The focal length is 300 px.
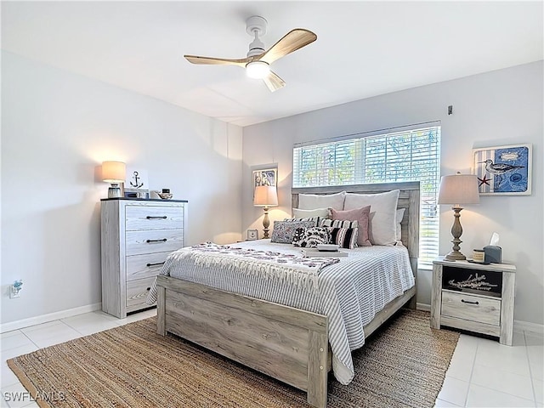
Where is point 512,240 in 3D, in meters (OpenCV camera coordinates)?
(2.24, 0.34, 2.82)

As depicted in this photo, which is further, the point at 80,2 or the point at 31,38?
the point at 31,38

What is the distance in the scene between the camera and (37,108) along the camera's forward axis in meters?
2.87

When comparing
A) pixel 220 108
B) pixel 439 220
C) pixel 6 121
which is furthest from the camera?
pixel 220 108

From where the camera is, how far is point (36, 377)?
1.92 metres

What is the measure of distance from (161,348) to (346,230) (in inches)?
73.8

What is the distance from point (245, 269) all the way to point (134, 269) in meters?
1.67

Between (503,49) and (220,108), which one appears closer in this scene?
(503,49)

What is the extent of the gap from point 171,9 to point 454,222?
3.02 meters

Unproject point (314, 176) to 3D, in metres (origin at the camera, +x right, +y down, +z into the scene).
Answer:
(0.59, -0.39, 4.24)

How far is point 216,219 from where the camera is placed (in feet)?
15.2

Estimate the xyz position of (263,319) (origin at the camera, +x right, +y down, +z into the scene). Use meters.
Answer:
(-0.06, 0.72, 1.89)

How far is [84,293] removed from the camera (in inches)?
126

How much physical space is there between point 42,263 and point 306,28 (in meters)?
3.16

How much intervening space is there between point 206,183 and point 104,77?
1.83 m

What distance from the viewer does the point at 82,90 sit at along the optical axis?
124 inches

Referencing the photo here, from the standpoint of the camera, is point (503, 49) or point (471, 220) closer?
point (503, 49)

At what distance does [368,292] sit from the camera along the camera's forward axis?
2.02 meters

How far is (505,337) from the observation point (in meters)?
2.44

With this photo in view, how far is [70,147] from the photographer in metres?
3.08

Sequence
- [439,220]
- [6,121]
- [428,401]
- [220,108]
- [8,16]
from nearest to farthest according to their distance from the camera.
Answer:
[428,401] < [8,16] < [6,121] < [439,220] < [220,108]

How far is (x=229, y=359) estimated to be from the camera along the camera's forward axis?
217cm

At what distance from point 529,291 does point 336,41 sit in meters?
2.79
